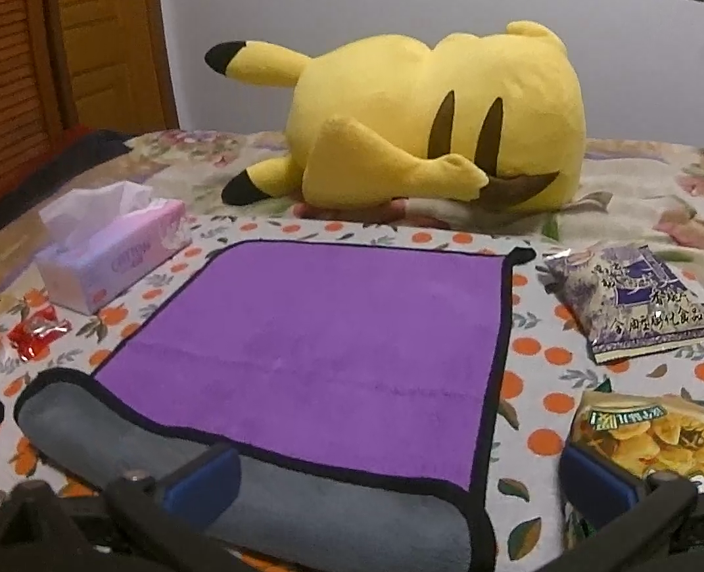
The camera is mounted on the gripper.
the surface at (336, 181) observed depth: 55cm
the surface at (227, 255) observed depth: 50cm
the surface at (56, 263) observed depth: 42cm
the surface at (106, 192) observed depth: 45cm
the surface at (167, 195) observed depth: 77cm
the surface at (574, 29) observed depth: 127cm
